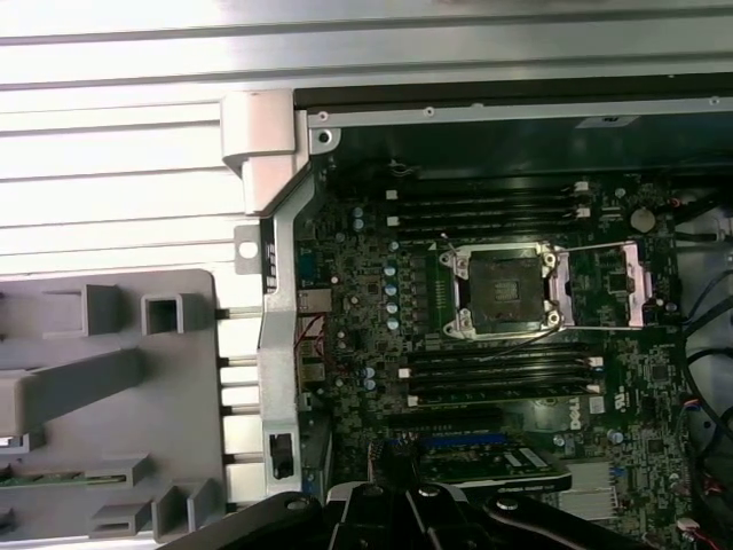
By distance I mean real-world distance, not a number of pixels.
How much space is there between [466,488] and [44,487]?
334 millimetres

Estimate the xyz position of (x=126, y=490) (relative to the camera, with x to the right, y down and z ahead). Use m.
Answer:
(-0.192, 0.169, 0.362)

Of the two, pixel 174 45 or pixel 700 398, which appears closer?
pixel 700 398

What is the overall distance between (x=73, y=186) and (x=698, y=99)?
1.422 feet

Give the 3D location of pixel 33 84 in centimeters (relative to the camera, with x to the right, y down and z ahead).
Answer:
(-28.0, -16.6, 37.8)

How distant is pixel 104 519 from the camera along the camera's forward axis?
1.114 ft

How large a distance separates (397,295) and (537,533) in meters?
0.271

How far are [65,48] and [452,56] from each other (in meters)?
0.327

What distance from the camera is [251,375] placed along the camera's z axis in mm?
374

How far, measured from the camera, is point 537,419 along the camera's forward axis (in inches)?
14.10

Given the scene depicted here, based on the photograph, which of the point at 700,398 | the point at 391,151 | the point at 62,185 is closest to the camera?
the point at 391,151

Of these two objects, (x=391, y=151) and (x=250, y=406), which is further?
(x=250, y=406)

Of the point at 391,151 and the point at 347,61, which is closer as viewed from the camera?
the point at 391,151

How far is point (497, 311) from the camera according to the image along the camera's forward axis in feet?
1.173

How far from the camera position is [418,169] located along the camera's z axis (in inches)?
13.26

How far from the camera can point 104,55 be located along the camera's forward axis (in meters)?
0.378

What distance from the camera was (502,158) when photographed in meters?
0.309

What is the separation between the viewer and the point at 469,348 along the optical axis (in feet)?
1.170

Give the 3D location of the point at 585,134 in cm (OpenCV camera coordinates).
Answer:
(12.2, -8.1, 24.8)

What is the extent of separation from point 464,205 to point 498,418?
170 mm

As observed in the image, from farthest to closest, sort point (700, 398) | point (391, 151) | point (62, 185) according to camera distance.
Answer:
point (62, 185), point (700, 398), point (391, 151)

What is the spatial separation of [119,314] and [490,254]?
0.304 m

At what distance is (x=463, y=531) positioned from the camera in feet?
0.294
